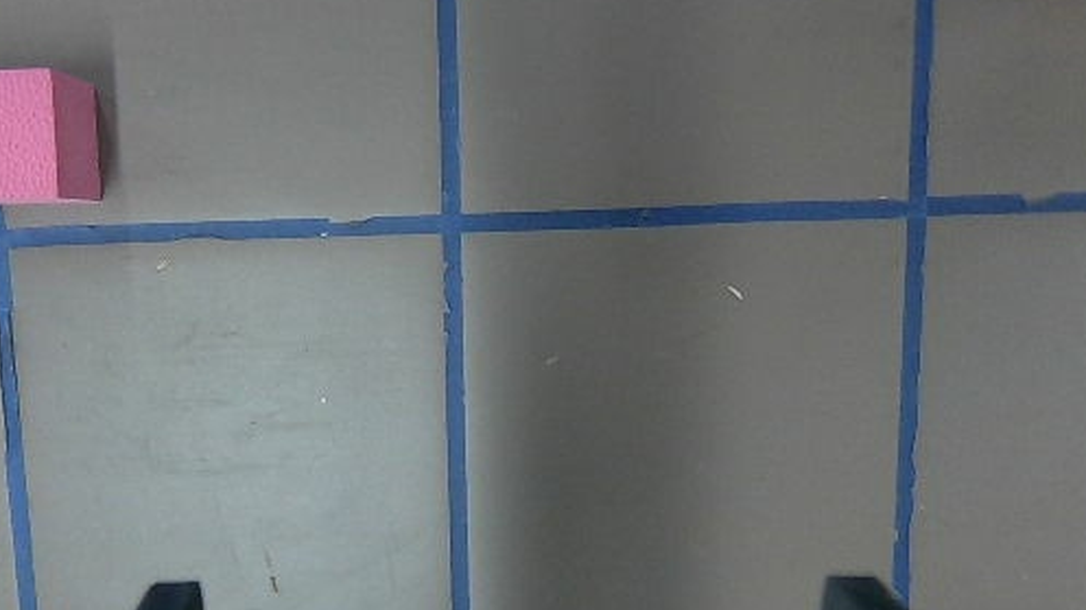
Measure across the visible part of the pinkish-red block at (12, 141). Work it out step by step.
Real span ≈ 5.9 cm
Opposite edges: (11, 71), (14, 203)
Span in pixels = √((14 − 11)² + (203 − 71)²) = 132 px
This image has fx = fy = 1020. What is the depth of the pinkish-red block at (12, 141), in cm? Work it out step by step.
Depth = focal length × real span / span in pixels = 1020 × 5.9 / 132 = 45.6 cm
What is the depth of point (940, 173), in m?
0.52
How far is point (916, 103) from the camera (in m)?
0.52
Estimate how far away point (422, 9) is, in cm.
51.5
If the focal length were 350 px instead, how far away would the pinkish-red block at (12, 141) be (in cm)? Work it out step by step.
Depth = focal length × real span / span in pixels = 350 × 5.9 / 132 = 15.6 cm
